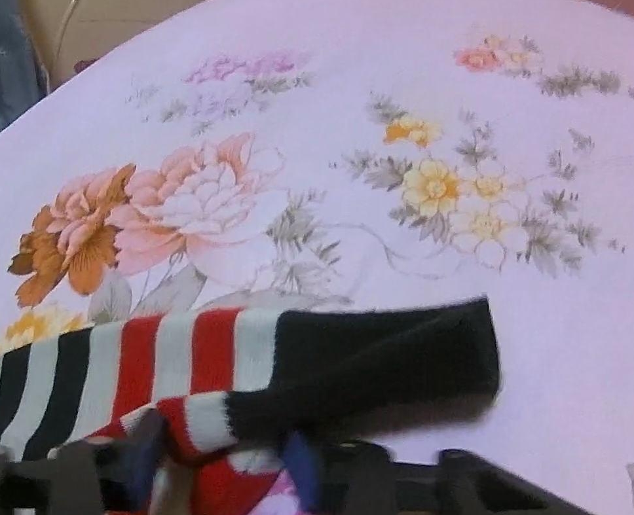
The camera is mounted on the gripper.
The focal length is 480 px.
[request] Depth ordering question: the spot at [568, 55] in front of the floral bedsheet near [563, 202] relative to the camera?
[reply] no
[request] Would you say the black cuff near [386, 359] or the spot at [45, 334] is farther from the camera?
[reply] the spot at [45, 334]
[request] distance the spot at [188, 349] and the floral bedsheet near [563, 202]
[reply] 165 millimetres
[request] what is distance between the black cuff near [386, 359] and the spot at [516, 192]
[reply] 112 millimetres
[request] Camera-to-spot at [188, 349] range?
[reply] 172 millimetres
